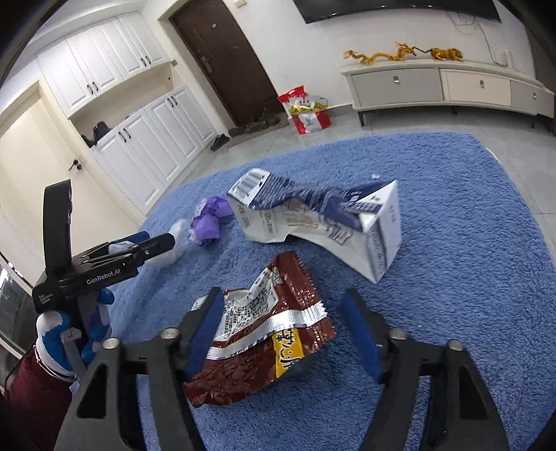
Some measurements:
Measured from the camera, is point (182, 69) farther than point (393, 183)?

Yes.

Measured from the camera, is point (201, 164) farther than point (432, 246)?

Yes.

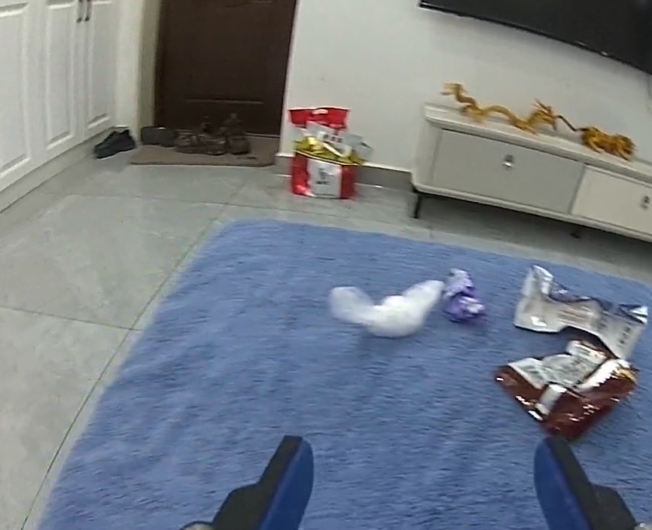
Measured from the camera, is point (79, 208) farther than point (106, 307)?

Yes.

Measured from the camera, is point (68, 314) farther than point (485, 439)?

Yes.

